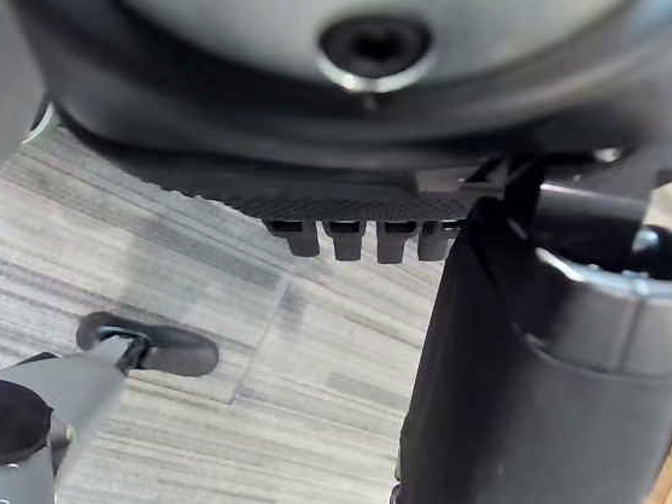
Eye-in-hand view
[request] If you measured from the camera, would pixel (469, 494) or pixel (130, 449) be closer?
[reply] Pixel (469, 494)
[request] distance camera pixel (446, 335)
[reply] 5.9 centimeters
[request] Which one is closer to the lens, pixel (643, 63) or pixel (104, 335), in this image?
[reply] Pixel (643, 63)
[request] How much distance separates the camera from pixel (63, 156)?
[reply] 55.1 centimeters
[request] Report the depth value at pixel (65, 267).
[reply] 57.1 centimeters
